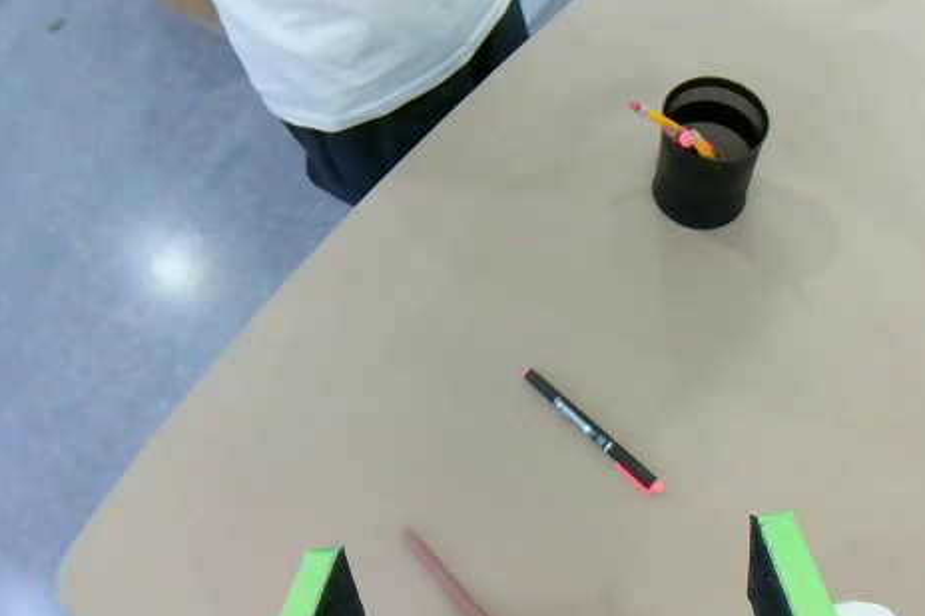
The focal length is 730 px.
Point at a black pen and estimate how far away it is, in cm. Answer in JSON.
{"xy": [593, 429], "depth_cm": 53.0}
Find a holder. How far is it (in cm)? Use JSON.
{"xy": [704, 196], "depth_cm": 55.3}
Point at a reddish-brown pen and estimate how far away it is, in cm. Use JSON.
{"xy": [471, 607], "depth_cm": 49.0}
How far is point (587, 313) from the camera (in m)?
0.574
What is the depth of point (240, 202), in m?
1.784
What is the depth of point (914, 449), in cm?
51.5
